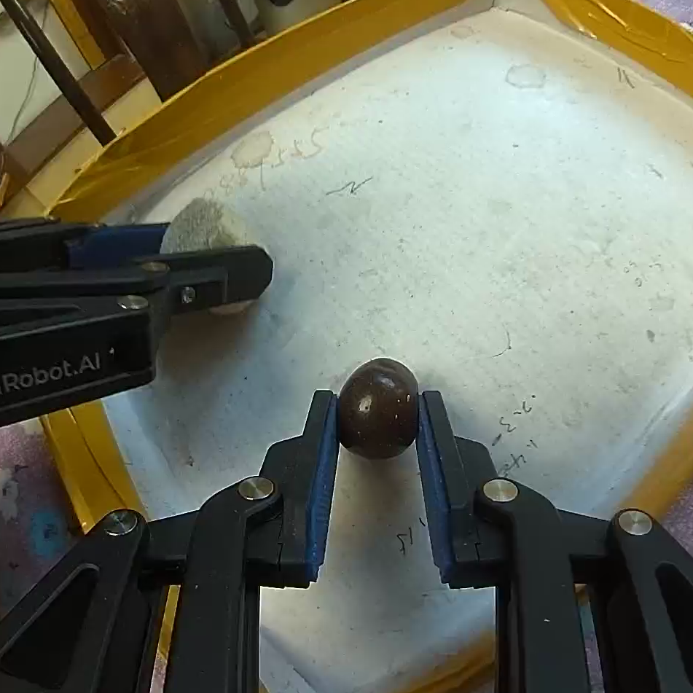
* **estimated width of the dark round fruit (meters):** 0.022
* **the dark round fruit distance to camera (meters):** 0.112
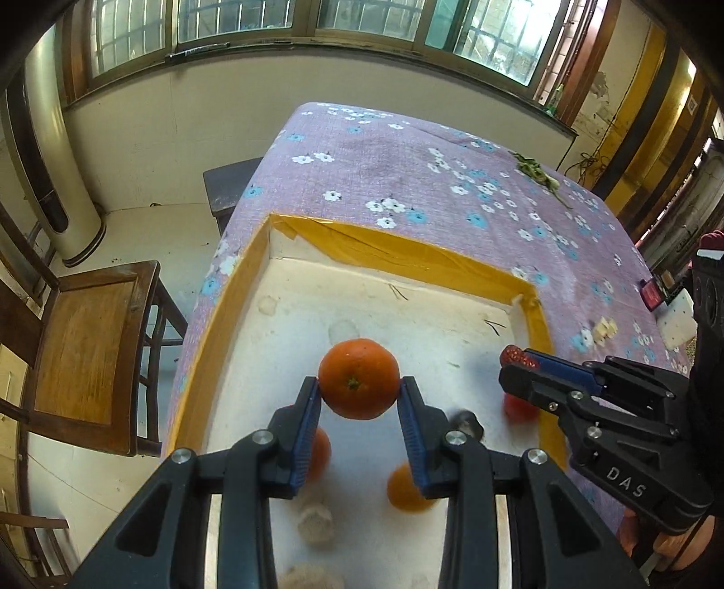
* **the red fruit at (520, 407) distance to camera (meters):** 0.167
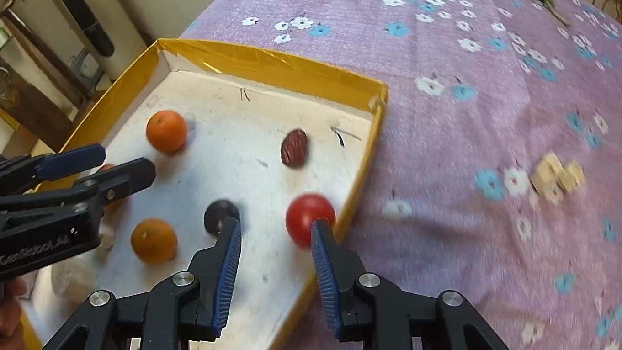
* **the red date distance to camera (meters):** 0.189
